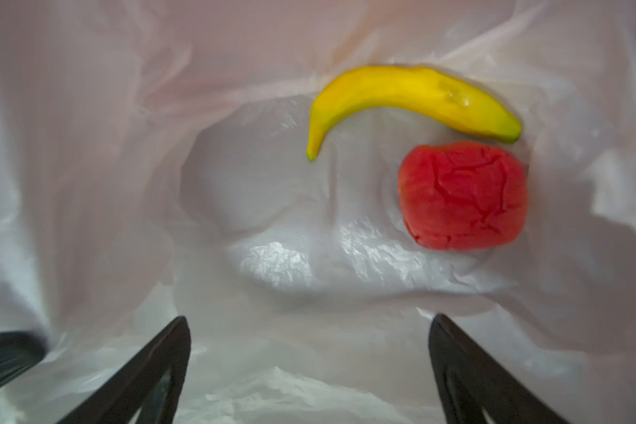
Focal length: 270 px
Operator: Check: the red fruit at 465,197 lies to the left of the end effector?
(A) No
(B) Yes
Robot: A
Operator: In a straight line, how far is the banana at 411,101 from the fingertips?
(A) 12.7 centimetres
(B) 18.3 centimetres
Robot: B
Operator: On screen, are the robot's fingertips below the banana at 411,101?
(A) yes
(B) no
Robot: A
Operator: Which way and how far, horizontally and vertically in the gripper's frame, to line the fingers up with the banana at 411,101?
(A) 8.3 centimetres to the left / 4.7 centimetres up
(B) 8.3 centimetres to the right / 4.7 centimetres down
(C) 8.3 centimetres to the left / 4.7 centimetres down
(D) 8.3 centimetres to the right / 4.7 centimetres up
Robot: D
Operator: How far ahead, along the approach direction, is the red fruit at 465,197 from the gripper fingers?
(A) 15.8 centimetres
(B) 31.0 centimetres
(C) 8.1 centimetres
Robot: C
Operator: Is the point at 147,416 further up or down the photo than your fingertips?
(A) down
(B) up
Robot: A
